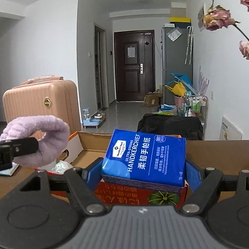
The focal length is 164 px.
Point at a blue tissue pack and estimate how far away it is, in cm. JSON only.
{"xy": [145, 157], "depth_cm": 13.0}
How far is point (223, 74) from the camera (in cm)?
135.1
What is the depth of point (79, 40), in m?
2.44
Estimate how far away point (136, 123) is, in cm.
314.5
